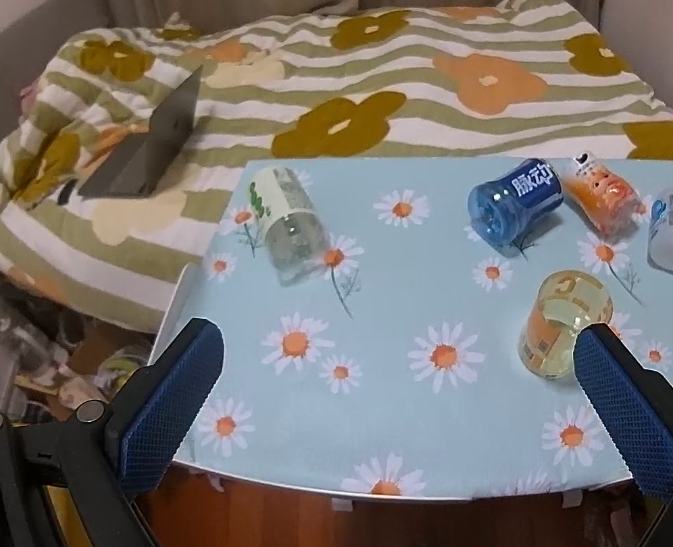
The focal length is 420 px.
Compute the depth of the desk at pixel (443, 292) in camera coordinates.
Looking through the camera, the desk at pixel (443, 292) is about 15.3 inches away.
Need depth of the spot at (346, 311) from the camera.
The estimated depth of the spot at (346, 311) from the camera is 15.5 inches.
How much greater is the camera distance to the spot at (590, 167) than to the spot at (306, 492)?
The spot at (590, 167) is more remote from the camera than the spot at (306, 492) by 3.0 inches.
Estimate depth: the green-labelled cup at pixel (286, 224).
The z-distance from the camera to the green-labelled cup at pixel (286, 224) is 15.6 inches.
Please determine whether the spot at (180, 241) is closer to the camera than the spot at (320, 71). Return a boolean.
true
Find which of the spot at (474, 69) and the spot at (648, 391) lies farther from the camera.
For the spot at (474, 69) versus the spot at (648, 391), the deeper object is the spot at (474, 69).
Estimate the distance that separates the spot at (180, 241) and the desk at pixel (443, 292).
The Euclidean distance from the spot at (180, 241) to the desk at pixel (443, 292) measures 22.5 inches.
